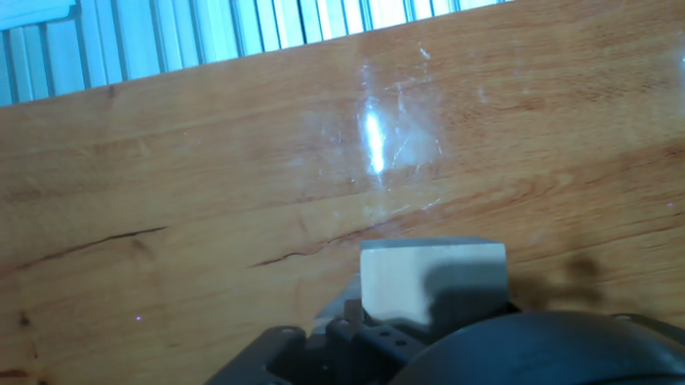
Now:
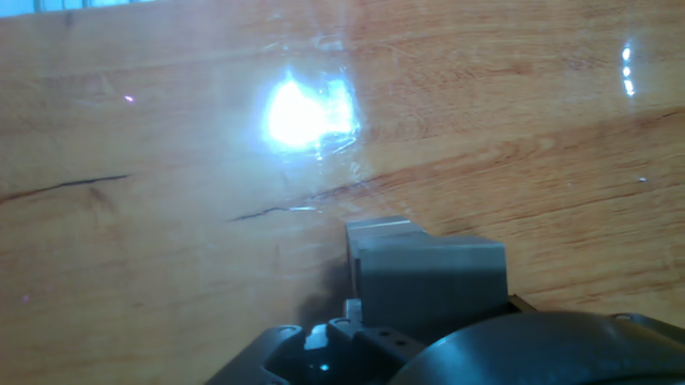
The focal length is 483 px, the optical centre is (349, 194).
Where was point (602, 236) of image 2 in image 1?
[634, 274]
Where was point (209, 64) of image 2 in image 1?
[230, 123]
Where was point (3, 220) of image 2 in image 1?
[63, 270]
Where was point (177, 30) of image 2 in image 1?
[201, 95]
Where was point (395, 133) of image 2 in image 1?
[405, 176]
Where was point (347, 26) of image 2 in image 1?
[354, 77]
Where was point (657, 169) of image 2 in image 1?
out of view
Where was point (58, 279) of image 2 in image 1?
[108, 322]
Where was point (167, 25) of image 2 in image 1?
[193, 91]
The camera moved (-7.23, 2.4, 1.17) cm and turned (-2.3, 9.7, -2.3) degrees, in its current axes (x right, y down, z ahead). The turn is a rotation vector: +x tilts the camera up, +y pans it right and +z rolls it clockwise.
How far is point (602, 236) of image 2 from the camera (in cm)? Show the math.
In image 1: (634, 274)
Lens distortion: small
With the camera's turn undone = (634, 274) rotated by (2.3, -9.7, 2.3) degrees = (529, 258)
Shift in x = 529 - 602 = -73 px
Pixels from centre = 529 - 349 = 180 px
Depth = (focal length * move right - pixels from centre * move ahead) / shift = (483 * (-7.23) - 180 * 1.17) / (-73) = (-3492.09 - 210.6) / (-73) = -3702.69 / (-73) = 50.7 cm
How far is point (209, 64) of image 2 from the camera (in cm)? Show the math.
In image 1: (230, 123)
Lens distortion: small
With the camera's turn undone = (230, 123) rotated by (2.3, -9.7, 2.3) degrees = (141, 91)
Shift in x = 141 - 209 = -68 px
Pixels from centre = 141 - 349 = -208 px
Depth = (focal length * move right - pixels from centre * move ahead) / shift = (483 * (-7.23) - (-208) * 1.17) / (-68) = (-3492.09 - (-243.36)) / (-68) = -3248.73 / (-68) = 47.8 cm
